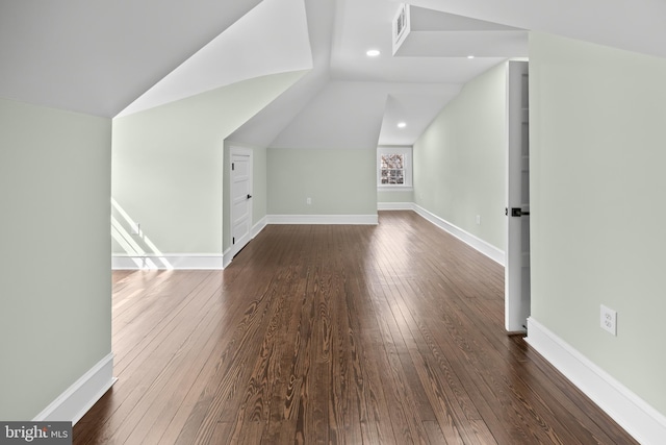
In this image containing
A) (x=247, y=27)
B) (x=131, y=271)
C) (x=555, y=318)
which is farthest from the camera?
(x=131, y=271)

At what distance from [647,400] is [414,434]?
3.08 feet

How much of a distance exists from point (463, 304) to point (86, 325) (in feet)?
9.11

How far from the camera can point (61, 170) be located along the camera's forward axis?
199 cm

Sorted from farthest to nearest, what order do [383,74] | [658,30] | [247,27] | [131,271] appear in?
[383,74]
[131,271]
[247,27]
[658,30]

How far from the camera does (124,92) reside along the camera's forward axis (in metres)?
2.29

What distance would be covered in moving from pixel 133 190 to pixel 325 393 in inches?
150

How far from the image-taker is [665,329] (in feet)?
5.82

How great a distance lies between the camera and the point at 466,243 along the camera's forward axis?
689cm

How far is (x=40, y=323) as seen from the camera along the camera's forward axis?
1858 mm

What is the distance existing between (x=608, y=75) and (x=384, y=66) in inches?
158

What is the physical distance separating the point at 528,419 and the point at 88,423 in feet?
6.31

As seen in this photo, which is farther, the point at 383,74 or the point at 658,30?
the point at 383,74

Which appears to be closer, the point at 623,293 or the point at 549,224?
the point at 623,293

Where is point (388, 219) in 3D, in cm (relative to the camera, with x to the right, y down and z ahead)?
(119, -7, 1007)

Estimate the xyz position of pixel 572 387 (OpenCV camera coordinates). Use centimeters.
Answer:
(122, 83, 239)

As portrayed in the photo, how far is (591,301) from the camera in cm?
233

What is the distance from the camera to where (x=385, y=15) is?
12.9 feet

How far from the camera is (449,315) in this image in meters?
3.59

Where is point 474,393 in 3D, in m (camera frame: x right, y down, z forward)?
(0.70, 0.84, 2.33)

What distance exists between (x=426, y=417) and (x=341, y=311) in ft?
5.35

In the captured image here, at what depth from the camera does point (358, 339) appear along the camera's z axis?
3.07 metres

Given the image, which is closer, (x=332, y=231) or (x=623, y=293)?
(x=623, y=293)
